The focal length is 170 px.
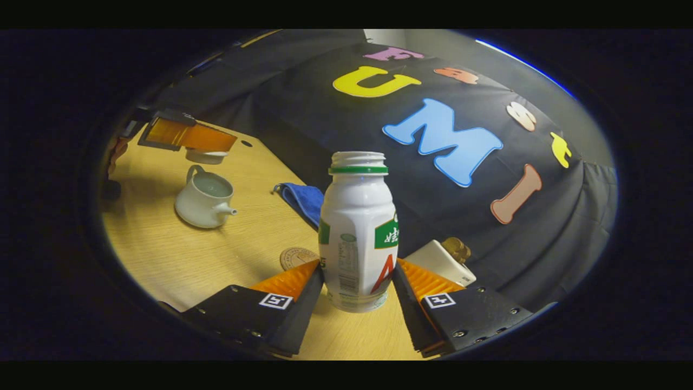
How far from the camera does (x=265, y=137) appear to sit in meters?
0.629

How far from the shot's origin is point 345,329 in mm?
178

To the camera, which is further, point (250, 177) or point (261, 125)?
point (261, 125)

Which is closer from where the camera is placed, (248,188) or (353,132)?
(248,188)

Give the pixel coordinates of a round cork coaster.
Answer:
(296, 257)

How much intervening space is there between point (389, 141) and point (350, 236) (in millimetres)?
499

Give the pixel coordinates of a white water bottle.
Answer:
[357, 233]

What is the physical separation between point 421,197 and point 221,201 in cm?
52.0

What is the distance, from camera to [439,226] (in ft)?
1.588

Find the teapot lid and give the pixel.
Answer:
[206,157]

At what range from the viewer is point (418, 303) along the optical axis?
0.236ft

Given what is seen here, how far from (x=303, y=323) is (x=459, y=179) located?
57.9cm

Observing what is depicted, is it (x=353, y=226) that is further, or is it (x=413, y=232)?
(x=413, y=232)

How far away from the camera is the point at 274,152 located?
635 millimetres

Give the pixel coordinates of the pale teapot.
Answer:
(206, 197)

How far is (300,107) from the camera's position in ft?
1.762

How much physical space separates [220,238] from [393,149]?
0.537m

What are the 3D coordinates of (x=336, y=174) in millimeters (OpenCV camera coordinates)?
(-7, -24, 104)

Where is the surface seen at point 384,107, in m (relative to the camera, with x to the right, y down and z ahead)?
(0.136, -0.420, 0.477)

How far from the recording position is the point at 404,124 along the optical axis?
0.468 meters

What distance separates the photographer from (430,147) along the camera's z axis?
0.456 m
